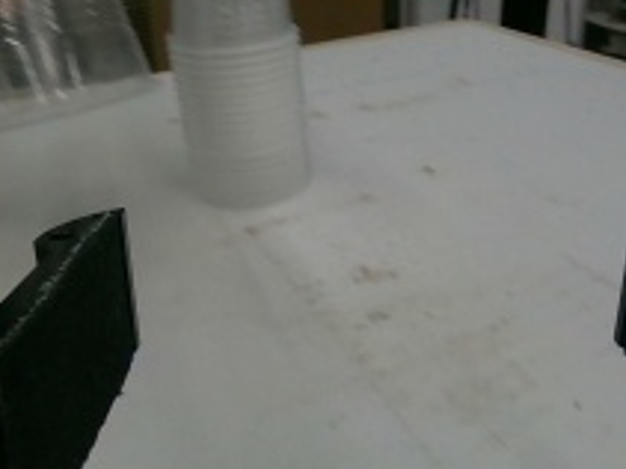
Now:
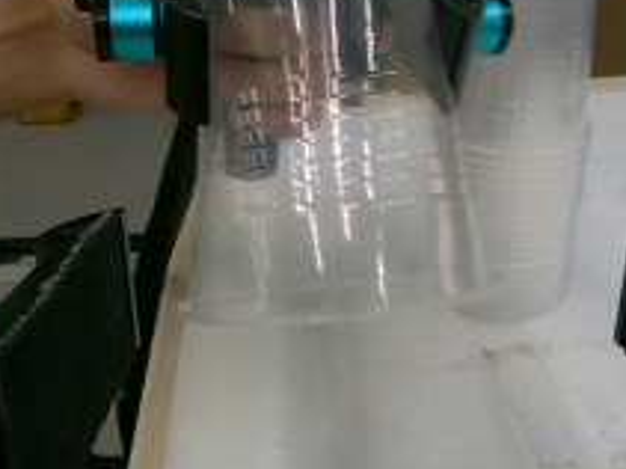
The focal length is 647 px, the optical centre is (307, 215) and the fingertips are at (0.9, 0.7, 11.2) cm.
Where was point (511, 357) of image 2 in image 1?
[269, 228]
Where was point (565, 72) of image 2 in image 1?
out of view
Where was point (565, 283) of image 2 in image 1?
[308, 175]
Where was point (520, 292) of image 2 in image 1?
[268, 177]
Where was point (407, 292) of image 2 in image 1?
[97, 81]
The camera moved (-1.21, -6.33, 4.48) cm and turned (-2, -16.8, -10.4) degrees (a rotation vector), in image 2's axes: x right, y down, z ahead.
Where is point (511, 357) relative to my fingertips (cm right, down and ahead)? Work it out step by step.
In image 1: (269, 228)
Lens distortion: small
Corrected for the turn = (269, 228) rotated by (2, 16.8, 10.4) degrees = (461, 216)
Parallax in y = 216 − 357 = -141 px
Pixels from centre = 216 − 215 = 1 px
Depth = (focal length × move down − pixels from centre × move ahead) / parallax = (647 × (-6.33) − 1 × 4.48) / (-141) = (-4095.51 − 4.48) / (-141) = -4099.99 / (-141) = 29.1 cm
Right of the camera = (x − centre x) × depth / focal length = (511 − 307) × 29.1 / 647 = 9.2 cm
Down from the camera = (y − centre y) × depth / focal length = (357 − 215) × 29.1 / 647 = 6.4 cm
From the fingertips = (right, down, depth) − fingertips = (9.2, 6.4, 29.1) − (0.9, 0.7, 11.2) = (8.3, 5.7, 17.9) cm
Would closing now pinch that exact spot? no
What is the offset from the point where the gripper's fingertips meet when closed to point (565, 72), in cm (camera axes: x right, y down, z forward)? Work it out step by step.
In image 1: out of view, so can't triangulate
Depth by eye ≈ 25.7 cm
Right of the camera = (x − centre x) × depth / focal length = (565 − 307) × 25.7 / 647 = 10.2 cm
Down from the camera = (y − centre y) × depth / focal length = (72 − 215) × 25.7 / 647 = -5.7 cm
From the fingertips = (right, down, depth) − fingertips = (10.2, -5.7, 25.7) − (0.9, 0.7, 11.2) = (9.3, -6.4, 14.5) cm
Would closing now pinch that exact spot? no
